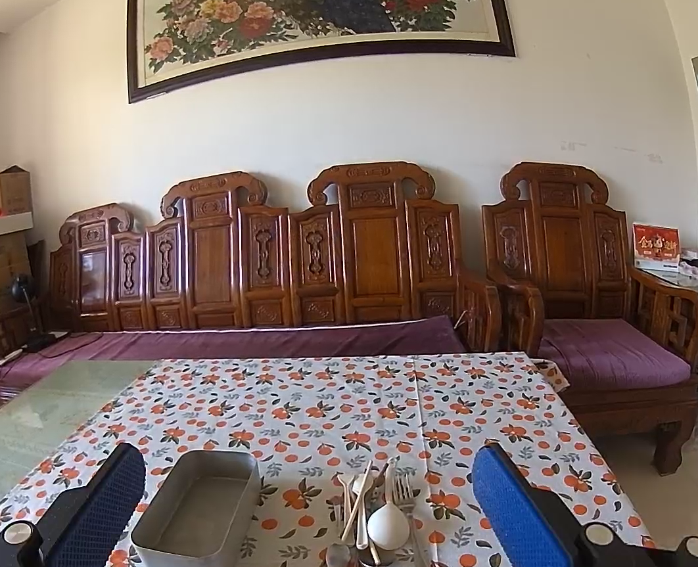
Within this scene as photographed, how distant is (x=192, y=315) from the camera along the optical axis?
67.90 inches

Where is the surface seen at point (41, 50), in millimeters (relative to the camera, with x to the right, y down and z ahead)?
(-1815, -1558, 1658)

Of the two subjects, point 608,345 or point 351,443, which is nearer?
point 351,443

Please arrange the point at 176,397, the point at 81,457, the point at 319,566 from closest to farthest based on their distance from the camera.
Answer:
the point at 319,566 → the point at 81,457 → the point at 176,397

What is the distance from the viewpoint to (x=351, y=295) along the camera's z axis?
164.7cm

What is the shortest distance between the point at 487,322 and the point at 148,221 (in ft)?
5.268

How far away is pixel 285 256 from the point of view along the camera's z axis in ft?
5.527

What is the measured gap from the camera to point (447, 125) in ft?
5.270

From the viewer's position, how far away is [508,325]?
1227mm

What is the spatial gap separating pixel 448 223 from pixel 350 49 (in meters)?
0.866

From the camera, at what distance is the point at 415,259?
1.623 m

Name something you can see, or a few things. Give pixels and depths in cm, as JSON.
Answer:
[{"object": "orange-patterned tablecloth", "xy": [311, 406], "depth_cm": 77.5}, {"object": "white spoon", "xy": [387, 527], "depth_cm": 41.9}, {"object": "fork", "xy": [407, 497], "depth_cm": 49.9}, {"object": "wooden armchair", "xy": [593, 320], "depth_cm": 144.3}, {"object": "empty rectangular metal tin", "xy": [196, 514], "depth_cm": 46.3}]

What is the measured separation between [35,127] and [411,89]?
2.113 metres

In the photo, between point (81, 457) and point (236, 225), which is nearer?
point (81, 457)

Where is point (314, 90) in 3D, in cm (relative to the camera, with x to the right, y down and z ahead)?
(-13.1, -84.9, 163.3)

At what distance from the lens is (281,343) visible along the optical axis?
144.0 centimetres

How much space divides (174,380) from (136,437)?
0.876ft

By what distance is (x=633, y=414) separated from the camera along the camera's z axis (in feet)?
3.213
